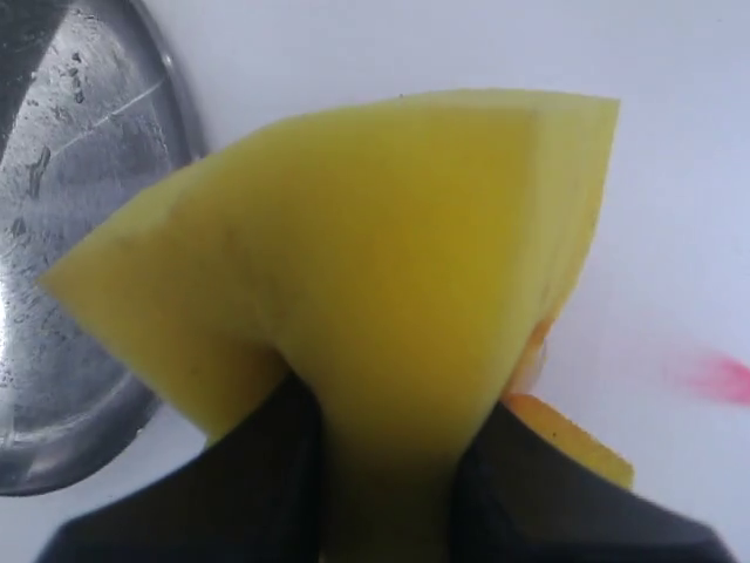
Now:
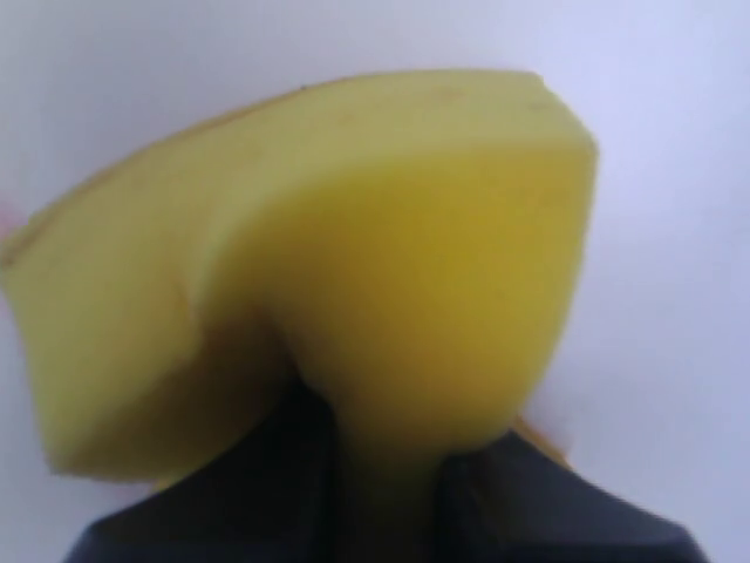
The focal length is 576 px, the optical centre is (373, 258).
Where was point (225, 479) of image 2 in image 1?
on the gripper
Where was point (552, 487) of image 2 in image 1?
on the gripper
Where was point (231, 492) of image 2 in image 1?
on the gripper
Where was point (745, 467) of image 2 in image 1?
out of view
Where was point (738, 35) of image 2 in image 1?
out of view
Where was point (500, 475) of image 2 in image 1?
on the gripper
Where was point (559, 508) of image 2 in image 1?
on the gripper
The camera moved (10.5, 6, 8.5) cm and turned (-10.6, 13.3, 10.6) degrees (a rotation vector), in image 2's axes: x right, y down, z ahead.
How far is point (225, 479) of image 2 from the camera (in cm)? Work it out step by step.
Same point in image 1: it moves with the camera, so can't triangulate
Depth: about 7.2 cm
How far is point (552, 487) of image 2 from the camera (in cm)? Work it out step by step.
Same point in image 1: it moves with the camera, so can't triangulate
Depth: about 7.2 cm
